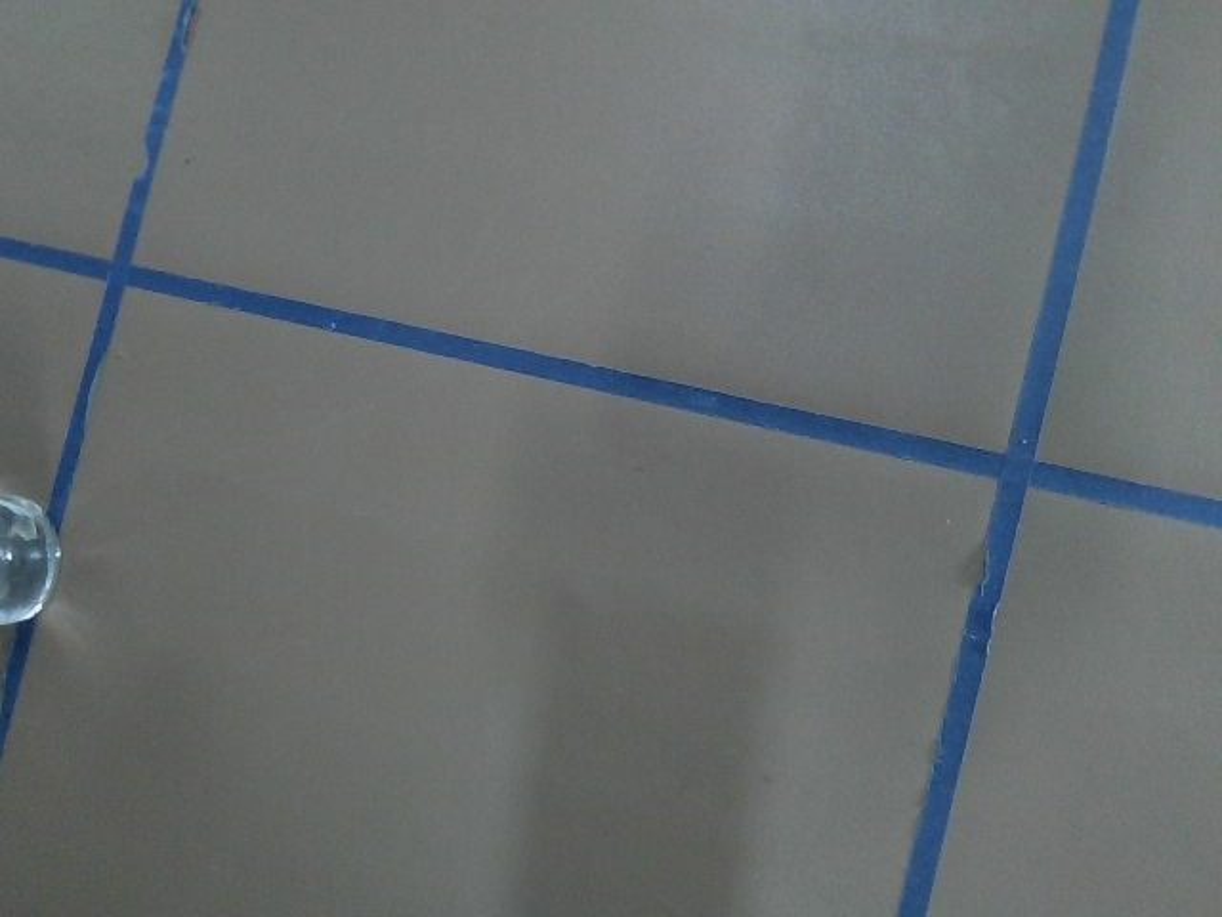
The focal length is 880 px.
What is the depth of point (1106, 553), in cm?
32.8
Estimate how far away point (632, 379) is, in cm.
36.4
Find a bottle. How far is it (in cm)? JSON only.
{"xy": [27, 533], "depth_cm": 39.1}
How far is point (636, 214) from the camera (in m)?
0.368
